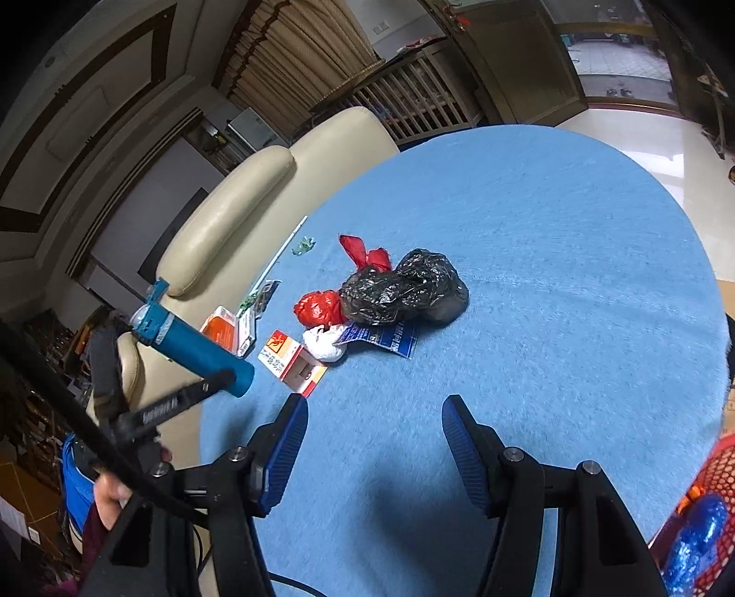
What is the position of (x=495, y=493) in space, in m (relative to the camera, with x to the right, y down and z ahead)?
(0.035, 0.047, 0.063)

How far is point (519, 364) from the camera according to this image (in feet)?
0.65

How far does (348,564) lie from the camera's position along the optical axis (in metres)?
0.18

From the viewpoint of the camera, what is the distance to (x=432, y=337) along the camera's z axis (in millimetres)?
266

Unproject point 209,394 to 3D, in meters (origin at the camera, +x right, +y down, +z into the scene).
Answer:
(-0.152, 0.066, 0.231)

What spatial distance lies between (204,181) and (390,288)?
4.35 m

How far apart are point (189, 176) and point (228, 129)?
0.94 metres

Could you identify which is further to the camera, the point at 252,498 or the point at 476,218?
the point at 476,218

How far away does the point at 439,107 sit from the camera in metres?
1.53

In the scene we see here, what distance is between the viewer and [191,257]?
60.3 cm

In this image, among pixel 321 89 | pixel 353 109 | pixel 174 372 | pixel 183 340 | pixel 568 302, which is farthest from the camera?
pixel 321 89

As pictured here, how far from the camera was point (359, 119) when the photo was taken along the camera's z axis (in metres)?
0.78

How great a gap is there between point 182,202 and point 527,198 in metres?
4.31

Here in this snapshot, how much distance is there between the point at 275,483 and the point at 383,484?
16.4 cm

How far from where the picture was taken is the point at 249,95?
2.76 metres

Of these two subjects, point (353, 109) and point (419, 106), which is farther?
point (419, 106)

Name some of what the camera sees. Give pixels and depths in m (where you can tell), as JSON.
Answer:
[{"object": "black bag", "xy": [404, 290], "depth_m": 0.235}, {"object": "cream sofa", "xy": [239, 202], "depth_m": 0.640}, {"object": "red basket", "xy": [718, 464]}, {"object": "carton", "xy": [292, 363], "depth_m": 0.305}]

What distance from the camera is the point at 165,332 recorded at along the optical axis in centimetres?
33.6
